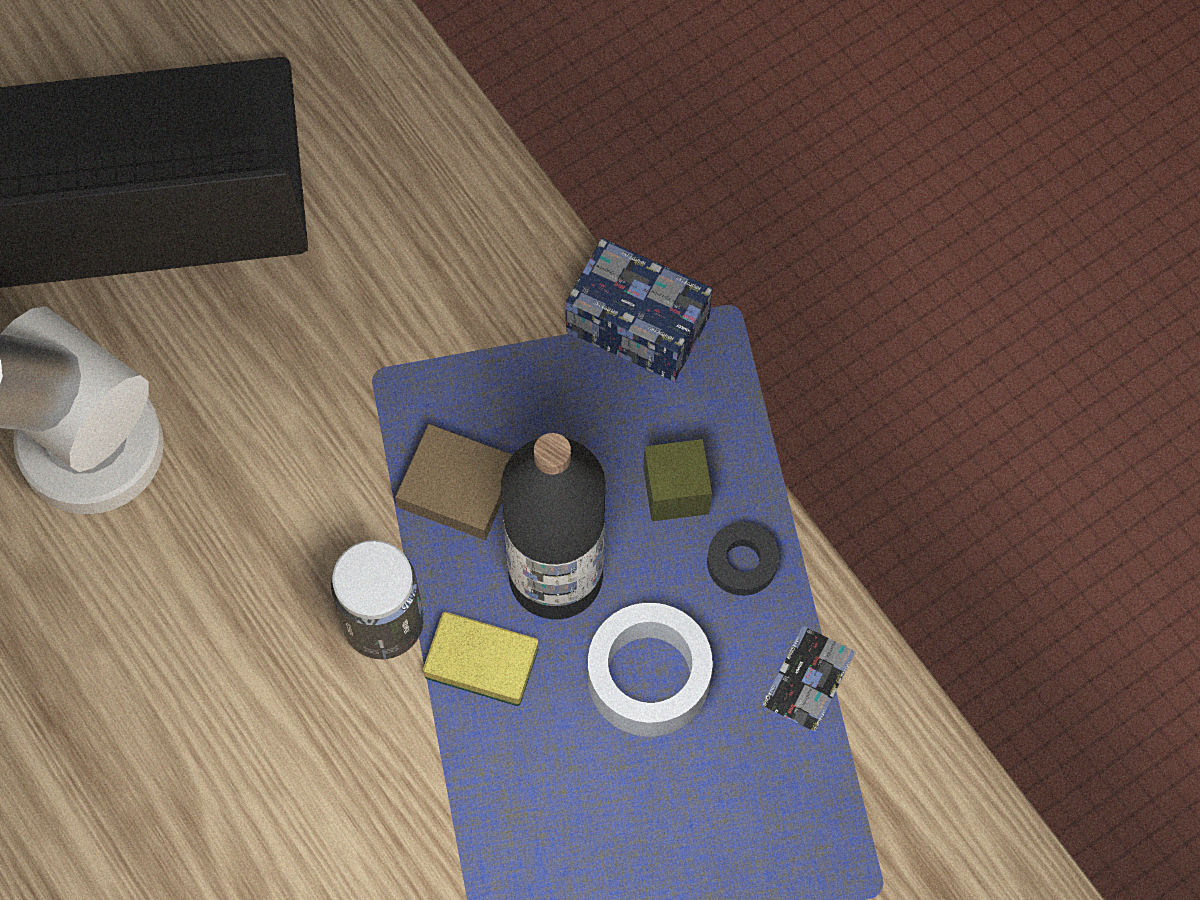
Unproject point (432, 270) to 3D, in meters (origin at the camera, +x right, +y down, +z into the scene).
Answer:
(-0.164, -0.176, 2.355)

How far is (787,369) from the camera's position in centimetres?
299.8

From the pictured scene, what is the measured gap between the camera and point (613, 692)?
7.042ft

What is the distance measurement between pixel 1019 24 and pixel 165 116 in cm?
128.5

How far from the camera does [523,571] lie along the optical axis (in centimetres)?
212.4

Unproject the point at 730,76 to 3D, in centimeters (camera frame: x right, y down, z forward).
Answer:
(17.1, -49.0, 315.4)

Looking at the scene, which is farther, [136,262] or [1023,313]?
[1023,313]

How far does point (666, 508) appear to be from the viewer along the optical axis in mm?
2231

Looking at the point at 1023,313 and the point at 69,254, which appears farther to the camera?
the point at 1023,313

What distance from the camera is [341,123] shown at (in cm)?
241.5

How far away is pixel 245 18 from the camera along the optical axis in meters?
2.460

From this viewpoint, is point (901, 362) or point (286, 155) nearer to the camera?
point (286, 155)

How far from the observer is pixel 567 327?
2.319 meters

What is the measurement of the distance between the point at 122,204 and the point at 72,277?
0.617 ft

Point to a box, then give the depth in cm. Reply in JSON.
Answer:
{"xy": [638, 309], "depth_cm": 226.4}

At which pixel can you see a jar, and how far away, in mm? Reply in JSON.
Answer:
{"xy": [377, 599], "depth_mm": 2092}

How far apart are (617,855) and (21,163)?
90.5 centimetres

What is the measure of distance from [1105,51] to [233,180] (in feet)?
4.760

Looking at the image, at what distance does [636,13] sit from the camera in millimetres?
3189
